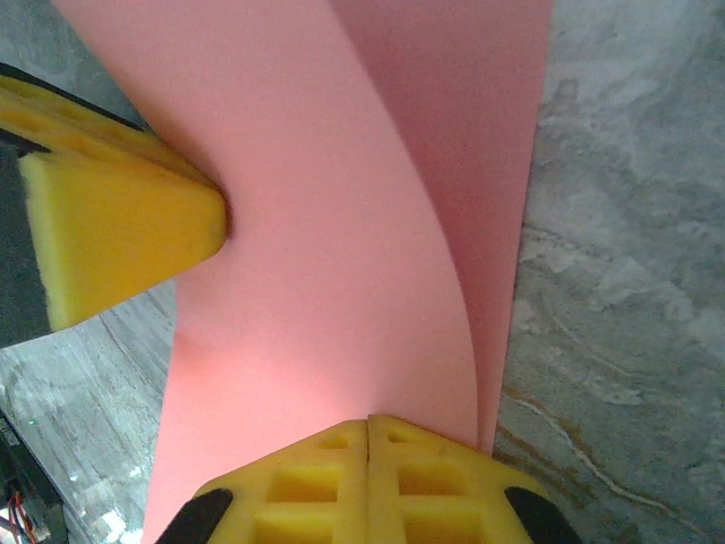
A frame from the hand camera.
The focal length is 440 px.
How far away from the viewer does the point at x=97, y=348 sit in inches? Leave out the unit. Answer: 7.6
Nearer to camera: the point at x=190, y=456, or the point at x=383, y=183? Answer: point at x=383, y=183
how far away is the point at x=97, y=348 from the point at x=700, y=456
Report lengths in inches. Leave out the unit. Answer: 8.3
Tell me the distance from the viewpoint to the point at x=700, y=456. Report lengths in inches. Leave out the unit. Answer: 2.3
